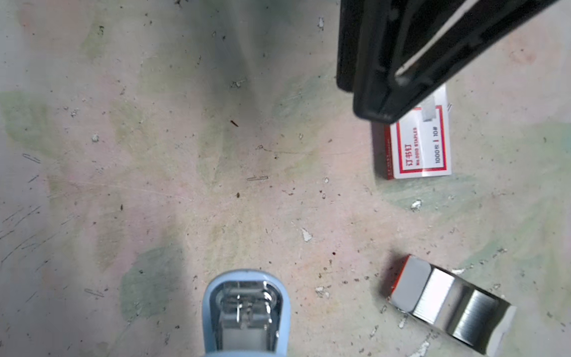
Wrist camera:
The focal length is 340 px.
Straight-line distance, the staples seen at (435, 297) to the stapler seen at (243, 336)?
A) 267mm
B) 139mm
C) 73mm
=> B)
Straight-line distance, the small open white tray seen at (497, 334) to point (377, 351)?
A) 60mm
B) 85mm
=> A)
Straight-line distance, point (293, 141) to point (528, 229)?
A) 137mm
B) 255mm
=> A)
